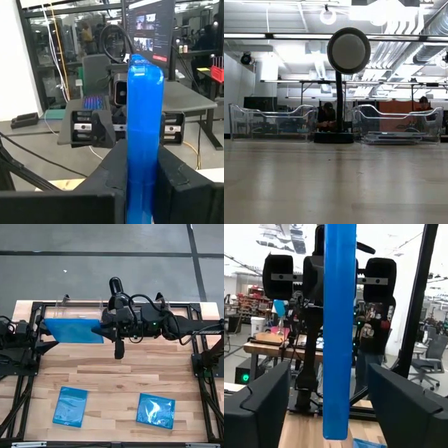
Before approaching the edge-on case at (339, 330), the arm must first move 1 mm to the right and 27 mm up.
